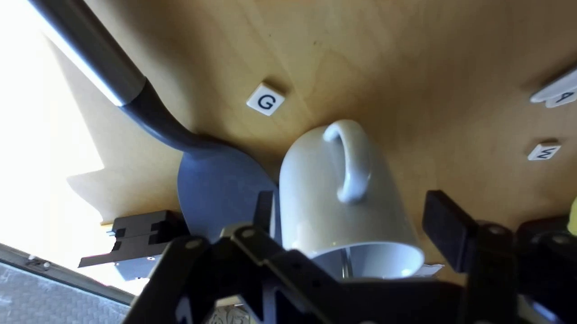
width of the tile	18 mm
3D distance between the tile at pixel [266, 99] and the mug at pixel [311, 198]	67 mm
